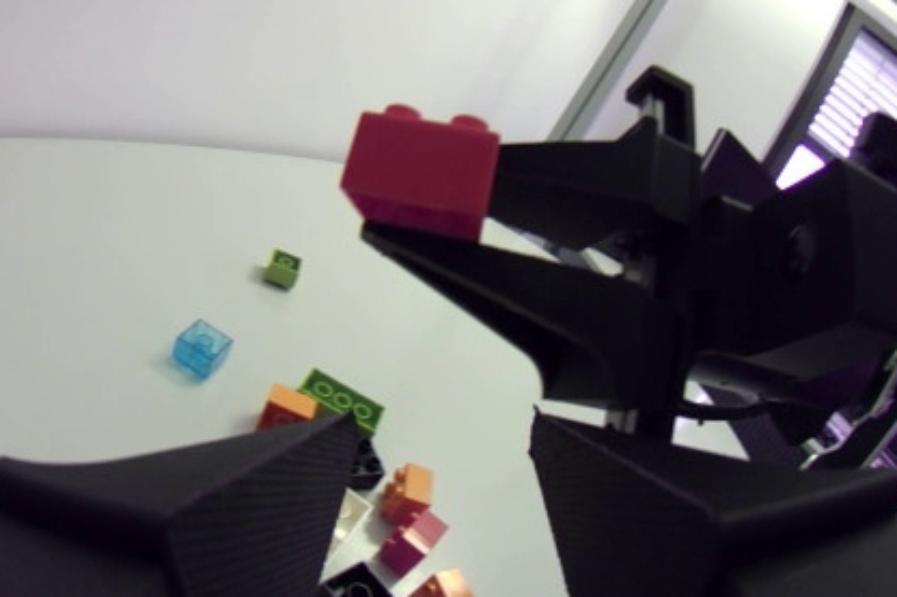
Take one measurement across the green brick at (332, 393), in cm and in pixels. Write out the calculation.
Physical size ≈ 6.2 cm
Edges: (306, 377), (377, 421)
Size in the image = √((377 − 306)² + (421 − 377)²) = 84 px
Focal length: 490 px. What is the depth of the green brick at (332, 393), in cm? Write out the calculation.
Distance = focal length × physical size / size in the image = 490 × 6.2 / 84 = 36.2 cm
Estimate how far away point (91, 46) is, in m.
0.417
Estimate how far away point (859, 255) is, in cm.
7.9
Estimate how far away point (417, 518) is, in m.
0.274
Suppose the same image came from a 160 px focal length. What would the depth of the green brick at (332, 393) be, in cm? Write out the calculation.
Distance = focal length × physical size / size in the image = 160 × 6.2 / 84 = 11.8 cm
